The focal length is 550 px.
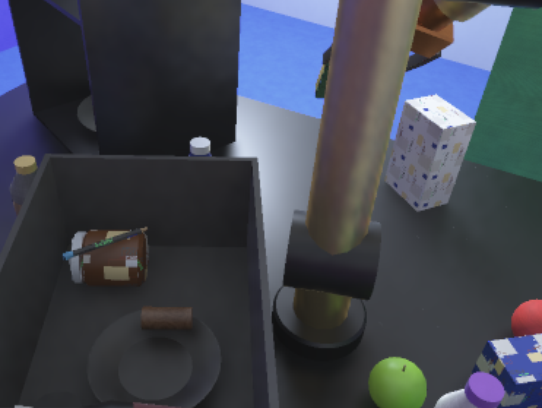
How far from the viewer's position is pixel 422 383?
2.148 ft

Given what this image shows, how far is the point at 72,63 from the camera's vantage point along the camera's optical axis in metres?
1.149

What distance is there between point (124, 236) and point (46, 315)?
0.508ft

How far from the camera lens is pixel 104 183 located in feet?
2.572

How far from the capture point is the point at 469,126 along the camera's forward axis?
91.2 centimetres

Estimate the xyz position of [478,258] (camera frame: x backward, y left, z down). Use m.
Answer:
(-0.910, -0.329, 0.086)

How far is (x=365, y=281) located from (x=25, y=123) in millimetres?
830

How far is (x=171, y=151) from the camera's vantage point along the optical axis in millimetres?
1023

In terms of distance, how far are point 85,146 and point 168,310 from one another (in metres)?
0.490

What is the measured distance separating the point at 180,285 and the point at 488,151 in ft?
4.684

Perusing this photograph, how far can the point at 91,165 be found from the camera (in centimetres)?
76.3

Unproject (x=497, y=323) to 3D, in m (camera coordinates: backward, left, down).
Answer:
(-0.806, -0.317, 0.169)

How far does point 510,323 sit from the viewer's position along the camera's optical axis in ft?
2.650

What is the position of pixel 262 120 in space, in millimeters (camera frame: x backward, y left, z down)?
(-1201, 21, -181)

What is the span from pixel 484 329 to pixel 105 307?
531 millimetres

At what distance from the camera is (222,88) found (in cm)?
102.8

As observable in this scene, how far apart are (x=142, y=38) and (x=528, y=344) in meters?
0.690

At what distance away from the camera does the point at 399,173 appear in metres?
1.012
